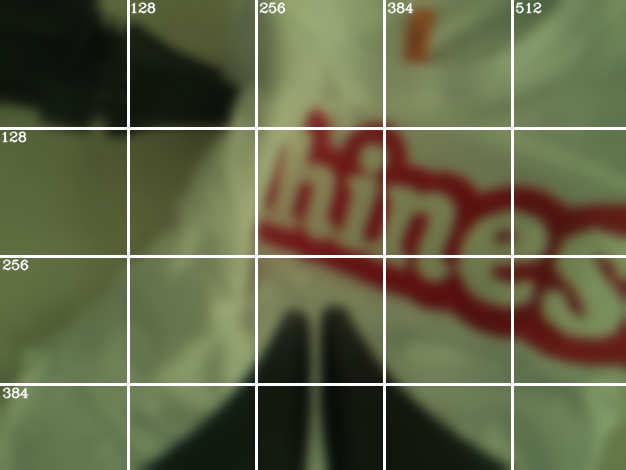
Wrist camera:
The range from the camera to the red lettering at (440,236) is 24.4 centimetres.
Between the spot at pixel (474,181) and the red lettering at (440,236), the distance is 3.2 centimetres.
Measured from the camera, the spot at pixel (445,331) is 23.9 centimetres away.
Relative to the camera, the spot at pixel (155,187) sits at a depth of 35.0 centimetres.
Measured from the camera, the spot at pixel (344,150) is 28.1 centimetres away.
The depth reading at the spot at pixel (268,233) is 29.4 centimetres.
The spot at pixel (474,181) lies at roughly 24.1 centimetres from the camera.
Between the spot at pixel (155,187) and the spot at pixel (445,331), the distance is 22.4 centimetres.
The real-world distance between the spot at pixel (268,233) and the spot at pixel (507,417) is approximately 15.8 centimetres.
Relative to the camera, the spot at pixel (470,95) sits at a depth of 27.5 centimetres.
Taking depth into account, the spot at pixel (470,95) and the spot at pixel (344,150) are 7.7 centimetres apart.
